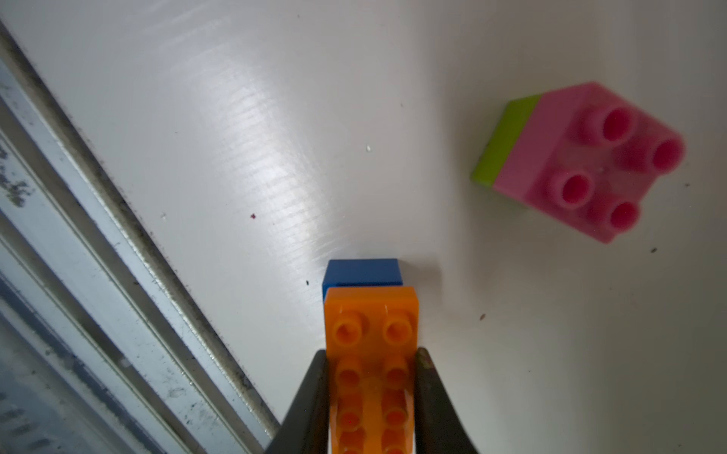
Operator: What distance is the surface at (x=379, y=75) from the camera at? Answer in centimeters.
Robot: 9.9 cm
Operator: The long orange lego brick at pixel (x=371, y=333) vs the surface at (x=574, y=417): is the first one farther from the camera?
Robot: no
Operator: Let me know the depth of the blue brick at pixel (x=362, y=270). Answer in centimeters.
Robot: 11.1 cm
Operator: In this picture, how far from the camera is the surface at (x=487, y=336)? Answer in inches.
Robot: 5.5 in
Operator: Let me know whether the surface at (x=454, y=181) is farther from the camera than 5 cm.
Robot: yes
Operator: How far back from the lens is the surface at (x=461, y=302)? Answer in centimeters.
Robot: 13.2 cm
